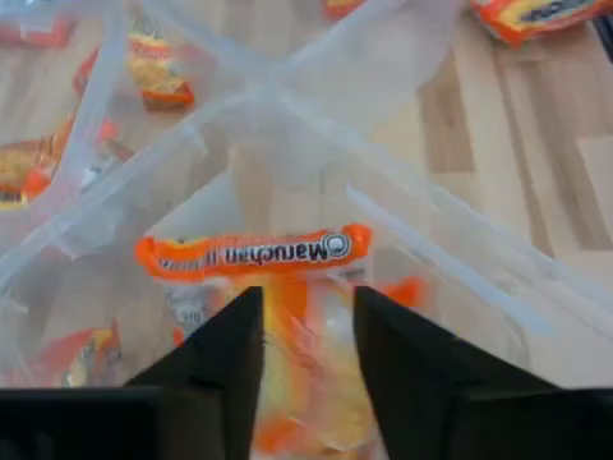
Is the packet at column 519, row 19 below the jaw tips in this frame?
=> No.
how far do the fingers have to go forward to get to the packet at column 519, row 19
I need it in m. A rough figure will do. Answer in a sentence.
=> Along where the gripper points, the separation between its tips and the packet at column 519, row 19 is 0.35 m.
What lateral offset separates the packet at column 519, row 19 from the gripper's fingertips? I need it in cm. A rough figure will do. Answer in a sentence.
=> To line the gripper up with the packet at column 519, row 19, it needs to move 23 cm to the right.
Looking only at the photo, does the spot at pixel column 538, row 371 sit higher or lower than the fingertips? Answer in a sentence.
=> The spot at pixel column 538, row 371 is lower in the photo.
